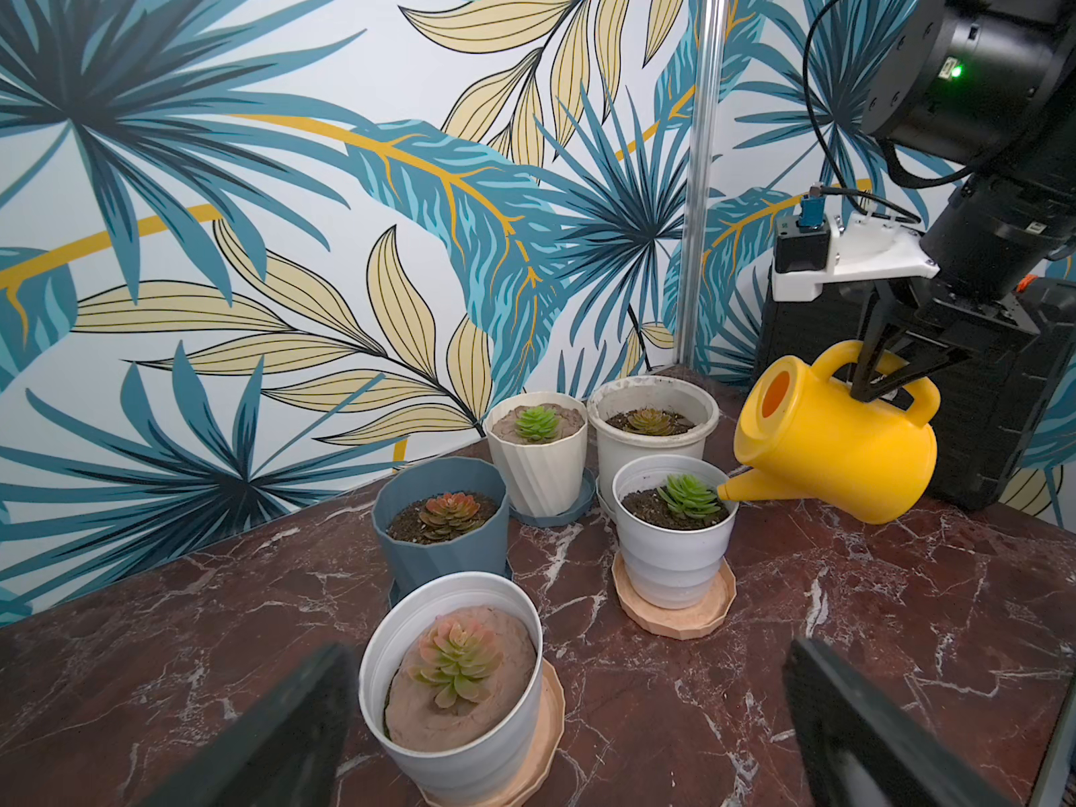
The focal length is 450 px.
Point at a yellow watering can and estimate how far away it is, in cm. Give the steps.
Position in the image: (840, 455)
Edge pixels: (823, 501), (850, 340)
Size in the image = sqrt((850 - 823)^2 + (501 - 340)^2) = 163 px
Actual size: about 12.1 cm
Distance from the camera = focal length * actual size / size in the image = 450 * 12.1 / 163 = 33.4 cm
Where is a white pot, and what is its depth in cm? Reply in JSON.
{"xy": [672, 560], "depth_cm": 43.8}
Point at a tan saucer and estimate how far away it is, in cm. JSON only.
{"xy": [675, 615], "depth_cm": 47.6}
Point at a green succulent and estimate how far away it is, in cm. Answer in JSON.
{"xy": [688, 497], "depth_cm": 48.0}
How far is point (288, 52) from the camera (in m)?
0.510
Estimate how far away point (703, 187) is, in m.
0.943
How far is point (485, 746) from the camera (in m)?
0.284
